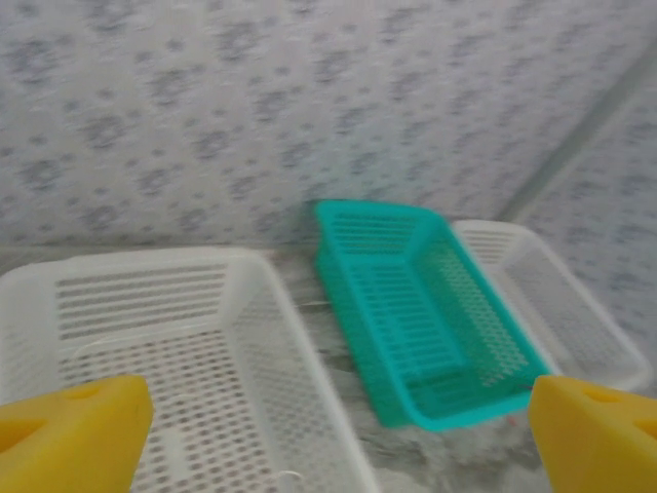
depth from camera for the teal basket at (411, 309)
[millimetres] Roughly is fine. about 678 millimeters
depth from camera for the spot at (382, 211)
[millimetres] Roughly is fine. about 661 millimeters
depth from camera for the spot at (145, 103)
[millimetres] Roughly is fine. about 425 millimeters
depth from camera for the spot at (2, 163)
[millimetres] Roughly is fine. about 416 millimeters
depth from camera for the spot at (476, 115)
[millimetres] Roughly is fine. about 635 millimeters
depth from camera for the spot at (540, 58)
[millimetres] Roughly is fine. about 592 millimeters
